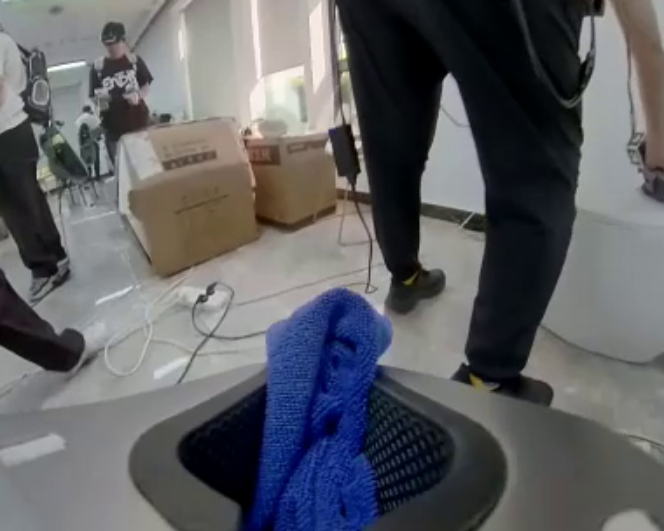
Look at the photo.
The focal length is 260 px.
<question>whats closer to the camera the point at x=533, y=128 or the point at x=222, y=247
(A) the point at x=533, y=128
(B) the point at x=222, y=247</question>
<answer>(A) the point at x=533, y=128</answer>
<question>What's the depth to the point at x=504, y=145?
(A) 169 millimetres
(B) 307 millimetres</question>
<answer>(B) 307 millimetres</answer>
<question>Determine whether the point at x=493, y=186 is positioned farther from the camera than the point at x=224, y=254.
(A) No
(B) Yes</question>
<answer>(A) No</answer>
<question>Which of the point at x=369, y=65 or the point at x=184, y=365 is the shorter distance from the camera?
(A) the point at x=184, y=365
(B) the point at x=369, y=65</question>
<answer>(B) the point at x=369, y=65</answer>
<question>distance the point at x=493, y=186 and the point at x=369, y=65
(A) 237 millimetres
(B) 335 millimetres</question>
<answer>(B) 335 millimetres</answer>
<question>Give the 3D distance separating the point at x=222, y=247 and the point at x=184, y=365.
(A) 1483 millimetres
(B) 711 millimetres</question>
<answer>(B) 711 millimetres</answer>
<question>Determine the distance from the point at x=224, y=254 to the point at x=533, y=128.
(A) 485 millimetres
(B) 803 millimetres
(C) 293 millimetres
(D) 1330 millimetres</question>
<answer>(D) 1330 millimetres</answer>
